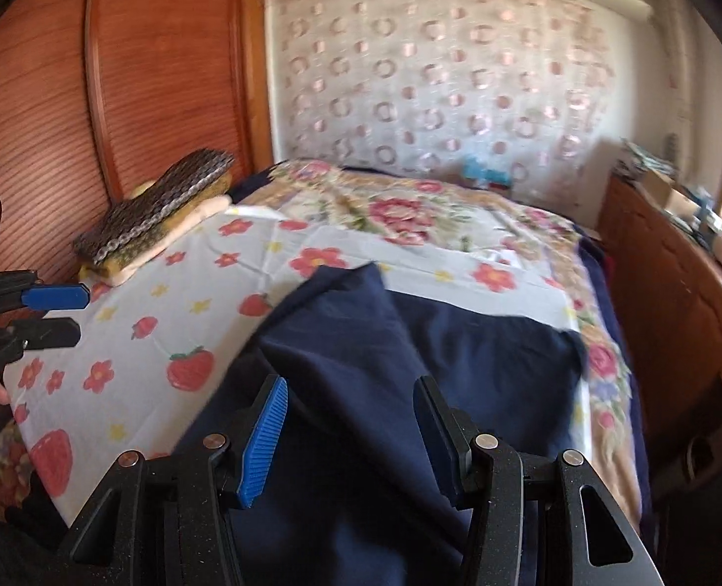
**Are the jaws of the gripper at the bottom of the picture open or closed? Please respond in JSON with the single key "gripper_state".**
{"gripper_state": "open"}

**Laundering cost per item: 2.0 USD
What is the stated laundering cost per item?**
2.0 USD

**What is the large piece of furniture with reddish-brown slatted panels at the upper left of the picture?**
A wooden wardrobe

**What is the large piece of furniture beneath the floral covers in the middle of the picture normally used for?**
Sleeping or resting

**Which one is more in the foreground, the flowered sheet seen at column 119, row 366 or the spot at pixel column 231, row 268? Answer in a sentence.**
In this photo, of the flowered sheet seen at column 119, row 366 and the spot at pixel column 231, row 268, the one closer to the camera is the flowered sheet seen at column 119, row 366.

